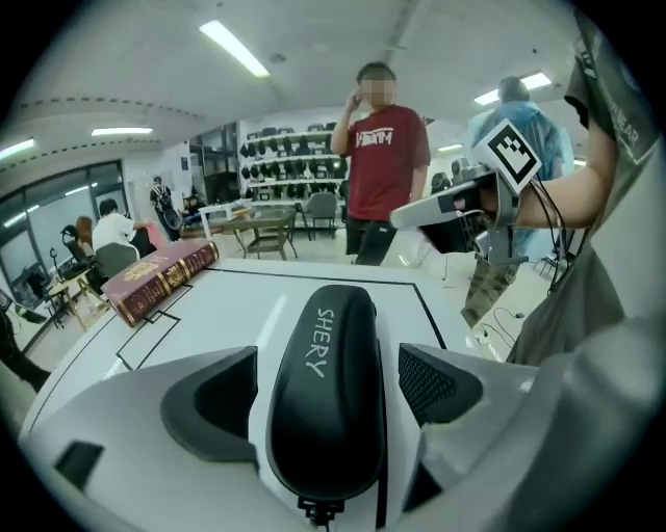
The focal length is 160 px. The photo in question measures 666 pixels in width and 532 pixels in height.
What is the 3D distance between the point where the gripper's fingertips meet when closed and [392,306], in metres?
0.11

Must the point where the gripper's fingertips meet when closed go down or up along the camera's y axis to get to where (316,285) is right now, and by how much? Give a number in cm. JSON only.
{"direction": "up", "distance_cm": 2.5}

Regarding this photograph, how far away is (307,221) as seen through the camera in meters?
2.95

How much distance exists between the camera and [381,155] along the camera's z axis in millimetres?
701

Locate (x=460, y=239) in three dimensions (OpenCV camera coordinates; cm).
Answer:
(17.0, -3.7, 17.3)

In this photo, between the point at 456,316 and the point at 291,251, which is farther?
the point at 291,251

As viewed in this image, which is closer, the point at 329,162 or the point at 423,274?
the point at 423,274

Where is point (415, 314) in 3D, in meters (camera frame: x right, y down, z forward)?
(0.107, 0.061, 0.182)

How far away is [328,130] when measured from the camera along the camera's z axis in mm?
2239

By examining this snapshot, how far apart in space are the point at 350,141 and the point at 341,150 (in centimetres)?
7.8

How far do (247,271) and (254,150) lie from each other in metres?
3.20

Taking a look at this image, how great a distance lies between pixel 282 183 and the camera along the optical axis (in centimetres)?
263.8

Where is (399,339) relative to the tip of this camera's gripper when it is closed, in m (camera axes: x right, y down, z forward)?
(0.064, 0.024, 0.042)

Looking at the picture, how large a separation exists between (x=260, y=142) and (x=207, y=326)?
3296mm

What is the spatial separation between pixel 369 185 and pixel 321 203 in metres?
1.62

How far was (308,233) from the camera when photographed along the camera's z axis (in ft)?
8.87

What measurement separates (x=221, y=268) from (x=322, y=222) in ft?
9.45

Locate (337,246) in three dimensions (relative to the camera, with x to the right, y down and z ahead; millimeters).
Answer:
(70, -252, 1925)

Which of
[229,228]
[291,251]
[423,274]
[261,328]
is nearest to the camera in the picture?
[261,328]

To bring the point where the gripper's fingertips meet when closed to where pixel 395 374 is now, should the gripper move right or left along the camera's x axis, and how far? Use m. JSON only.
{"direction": "right", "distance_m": 0.049}

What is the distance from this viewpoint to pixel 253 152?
2305 millimetres

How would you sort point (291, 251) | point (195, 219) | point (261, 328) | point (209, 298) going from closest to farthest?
1. point (261, 328)
2. point (209, 298)
3. point (291, 251)
4. point (195, 219)

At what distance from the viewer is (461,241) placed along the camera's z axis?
0.17 metres

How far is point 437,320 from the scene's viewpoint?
0.558 ft

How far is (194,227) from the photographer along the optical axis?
3377 millimetres

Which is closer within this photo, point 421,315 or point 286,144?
point 421,315

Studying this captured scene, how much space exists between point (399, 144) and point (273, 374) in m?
0.99
